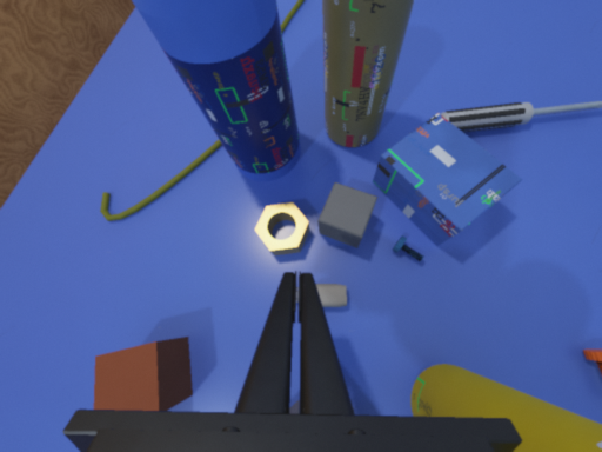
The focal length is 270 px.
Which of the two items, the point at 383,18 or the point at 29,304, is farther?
the point at 29,304

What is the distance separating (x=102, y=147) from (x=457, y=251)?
36.5 centimetres

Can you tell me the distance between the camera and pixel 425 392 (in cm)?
16.4

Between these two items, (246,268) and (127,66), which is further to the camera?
(127,66)

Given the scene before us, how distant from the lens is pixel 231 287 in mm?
225

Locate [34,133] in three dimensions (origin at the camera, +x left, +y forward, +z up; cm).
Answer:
(42.3, 42.1, 14.7)

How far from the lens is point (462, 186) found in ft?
0.611

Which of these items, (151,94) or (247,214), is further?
(151,94)

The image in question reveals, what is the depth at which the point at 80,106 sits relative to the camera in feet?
1.017

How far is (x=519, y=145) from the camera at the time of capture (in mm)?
239

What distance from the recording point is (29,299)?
9.45 inches

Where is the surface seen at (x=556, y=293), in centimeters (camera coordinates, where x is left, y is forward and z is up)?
(-19.2, 19.9, -5.1)

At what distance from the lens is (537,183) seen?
22.7 centimetres

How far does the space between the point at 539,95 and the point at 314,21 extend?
0.250 metres

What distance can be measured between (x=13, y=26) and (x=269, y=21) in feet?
1.579

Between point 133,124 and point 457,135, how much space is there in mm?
321

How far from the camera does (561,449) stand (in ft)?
0.254
